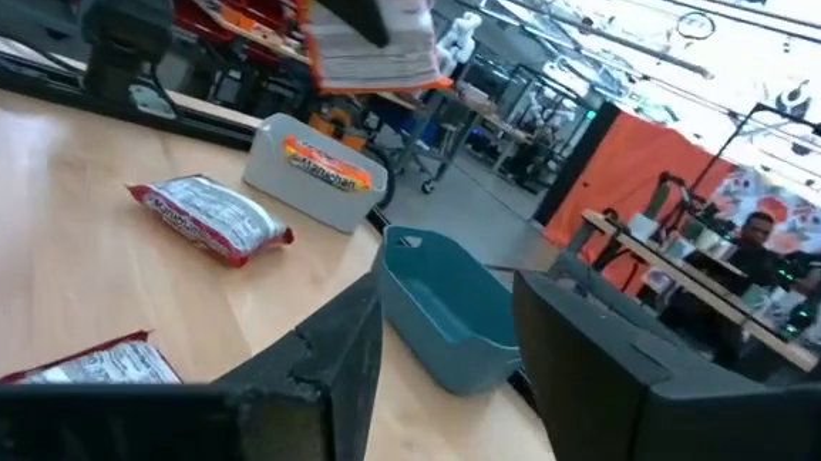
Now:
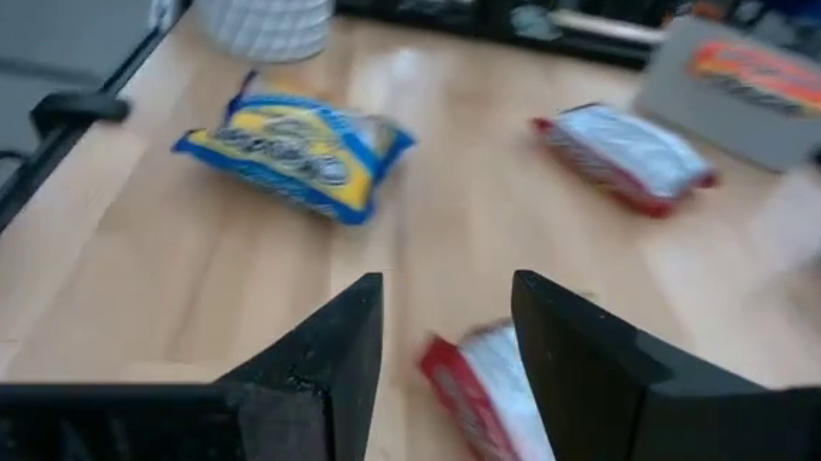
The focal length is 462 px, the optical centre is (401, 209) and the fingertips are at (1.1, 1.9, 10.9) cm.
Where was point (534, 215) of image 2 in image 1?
[120, 272]
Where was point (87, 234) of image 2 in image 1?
out of view
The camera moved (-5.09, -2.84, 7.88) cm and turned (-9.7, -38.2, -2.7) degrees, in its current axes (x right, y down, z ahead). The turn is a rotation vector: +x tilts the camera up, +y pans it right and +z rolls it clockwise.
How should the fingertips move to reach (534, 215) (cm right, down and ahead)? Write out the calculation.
Same point in image 1: (120, 272)
Lens distortion: small
Corrected for the turn = (120, 272) rotated by (9.7, 38.2, 2.7) degrees = (457, 183)
Parallax in x = 457 - 534 = -77 px
Pixels from centre = 457 - 401 = 56 px
Depth = (focal length * move right - pixels from centre * move ahead) / parallax = (462 * (-5.09) - 56 * 7.88) / (-77) = (-2351.58 - 441.28) / (-77) = -2792.86 / (-77) = 36.3 cm
Right of the camera = (x - centre x) * depth / focal length = (534 - 401) * 36.3 / 462 = 10.4 cm
Down from the camera = (y - centre y) * depth / focal length = (215 - 209) * 36.3 / 462 = 0.5 cm
Offset = (right, down, depth) - fingertips = (10.4, 0.5, 36.3) - (1.1, 1.9, 10.9) = (9.3, -1.4, 25.4) cm
Between the fingers? no
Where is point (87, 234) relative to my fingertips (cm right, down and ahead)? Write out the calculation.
Same point in image 1: out of view, so can't triangulate
Depth by eye ≈ 26.3 cm
Right of the camera ≈ -18.1 cm
Down from the camera ≈ 1.4 cm
Offset = (right, down, depth) - fingertips = (-18.1, 1.4, 26.3) - (1.1, 1.9, 10.9) = (-19.2, -0.5, 15.4) cm
Between the fingers? no
